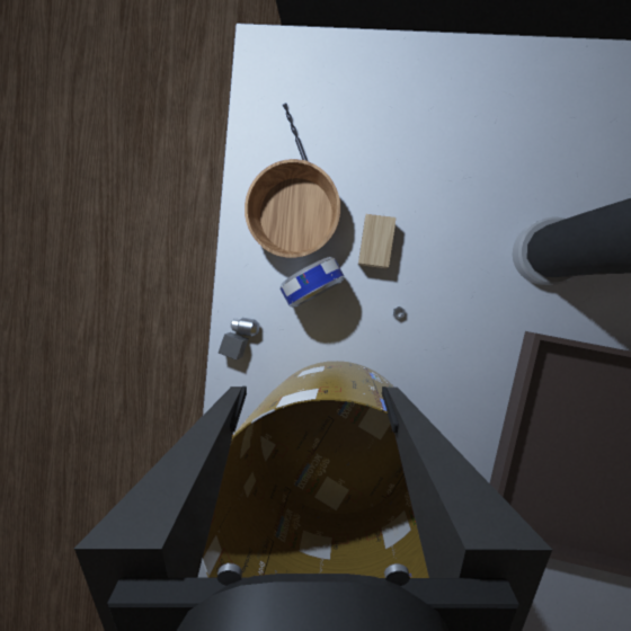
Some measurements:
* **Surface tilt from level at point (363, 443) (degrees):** 0
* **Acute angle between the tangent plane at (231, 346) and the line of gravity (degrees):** 90
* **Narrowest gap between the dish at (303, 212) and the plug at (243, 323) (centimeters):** 10.1
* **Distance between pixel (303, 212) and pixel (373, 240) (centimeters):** 11.0
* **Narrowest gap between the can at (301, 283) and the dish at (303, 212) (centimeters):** 1.7
